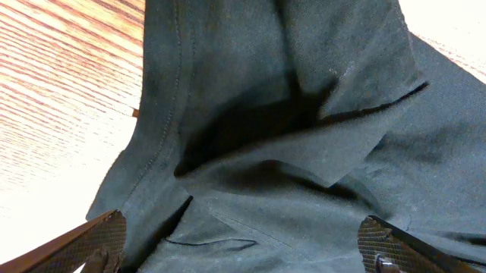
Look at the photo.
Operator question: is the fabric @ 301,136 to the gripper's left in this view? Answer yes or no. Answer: No.
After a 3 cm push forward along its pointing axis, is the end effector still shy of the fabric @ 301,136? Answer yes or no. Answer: Yes.
